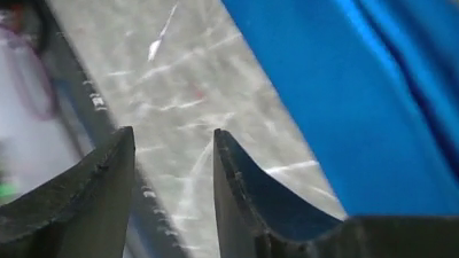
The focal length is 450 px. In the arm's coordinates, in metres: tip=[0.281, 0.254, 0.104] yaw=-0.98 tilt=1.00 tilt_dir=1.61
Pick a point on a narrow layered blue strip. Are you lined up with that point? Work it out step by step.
Narrow layered blue strip: at (420, 124)
Spot straight below the gripper: (335, 78)
Offset right in the picture ≈ 0.042 m
Offset up in the picture ≈ -0.003 m
Picture right, in the arm's axes = (cos(yaw), sin(yaw)) = (cos(-0.98), sin(-0.98)) = (0.557, -0.830)
Picture up, in the arm's axes = (-sin(yaw), cos(yaw)) = (0.830, 0.557)
Move = offset right × picture right + offset up × picture up = 0.042 × (0.557, -0.830) + (-0.003) × (0.830, 0.557) = (0.021, -0.037) m
New position = tip + move = (0.281, 0.254) + (0.021, -0.037) = (0.302, 0.217) m
Distance to move = √(0.021² + (-0.037)²) = 0.043 m
Lined up (within 0.02 m)? 0.043 ≥ 0.02, so no
